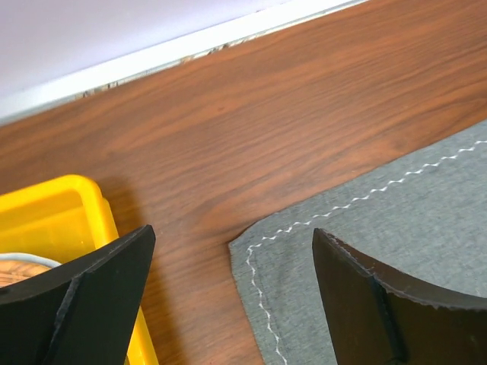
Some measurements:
does the tool need to go right to center on the cloth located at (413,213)
(yes/no)

yes

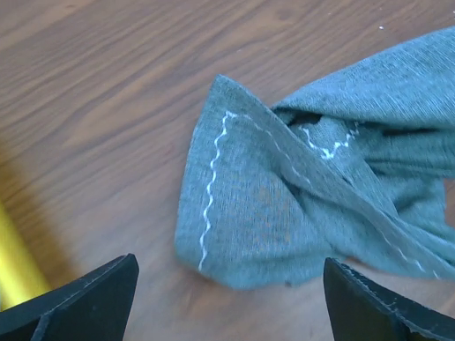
does the tool need to go right to center on the cloth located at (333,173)
(yes/no)

yes

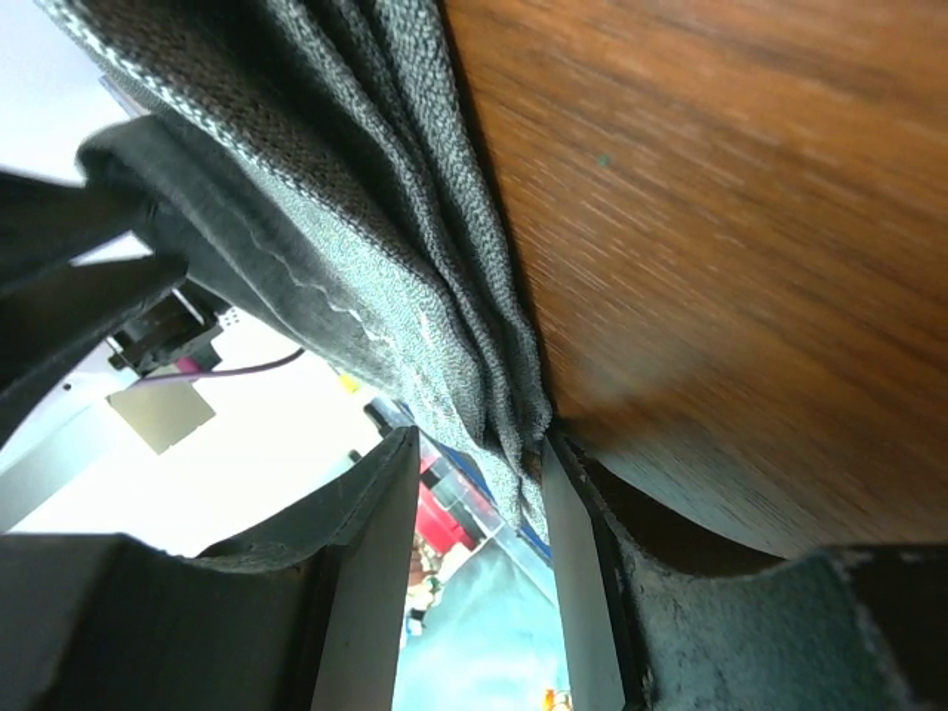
does the tool need to go right to center on the cloth located at (304,159)
(yes/no)

no

